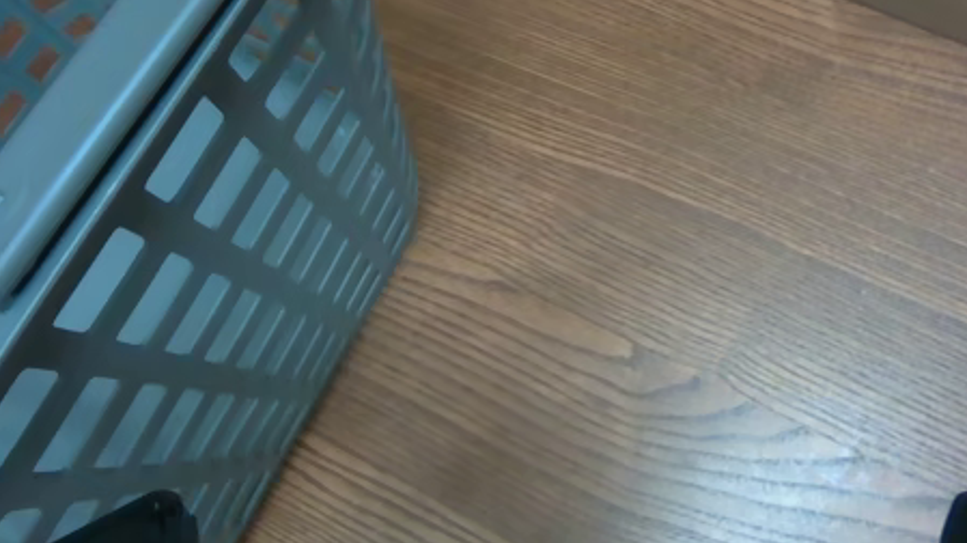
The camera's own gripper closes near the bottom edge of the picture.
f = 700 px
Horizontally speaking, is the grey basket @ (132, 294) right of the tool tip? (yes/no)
no
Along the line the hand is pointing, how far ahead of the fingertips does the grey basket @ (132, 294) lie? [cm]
8
